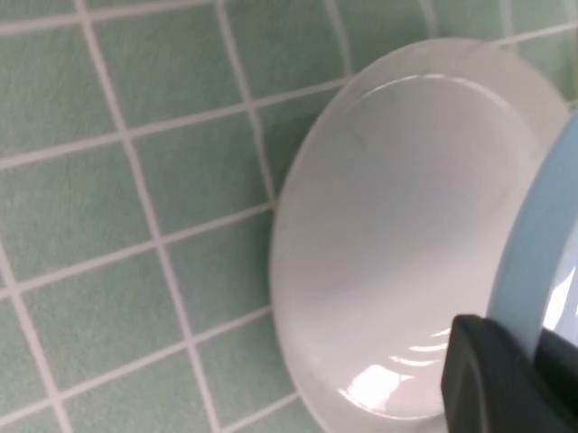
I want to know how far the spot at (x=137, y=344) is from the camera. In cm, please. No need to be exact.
17 cm
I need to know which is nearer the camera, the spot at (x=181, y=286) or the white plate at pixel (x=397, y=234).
the spot at (x=181, y=286)
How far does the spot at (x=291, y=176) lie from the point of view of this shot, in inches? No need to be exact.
8 in
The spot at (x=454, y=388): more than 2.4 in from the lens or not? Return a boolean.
true
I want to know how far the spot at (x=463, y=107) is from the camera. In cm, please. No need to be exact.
22 cm
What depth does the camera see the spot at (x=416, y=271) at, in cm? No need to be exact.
22 cm
